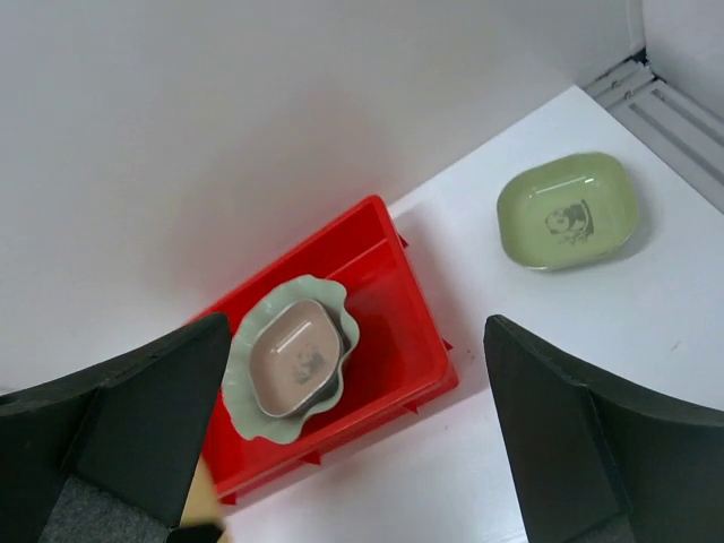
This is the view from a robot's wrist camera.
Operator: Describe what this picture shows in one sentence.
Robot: A gripper's two dark fingers reach over a white surface, where a red bin holds a tan dish stacked in a pale-green scalloped one, and a separate green dish sits to the right.
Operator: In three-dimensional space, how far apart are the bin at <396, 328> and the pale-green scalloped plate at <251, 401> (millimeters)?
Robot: roughly 217 mm
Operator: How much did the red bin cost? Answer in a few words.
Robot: Can't tell from the photo.
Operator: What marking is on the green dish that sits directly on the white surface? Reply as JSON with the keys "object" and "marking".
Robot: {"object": "green dish", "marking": "a dark panda-like picture"}
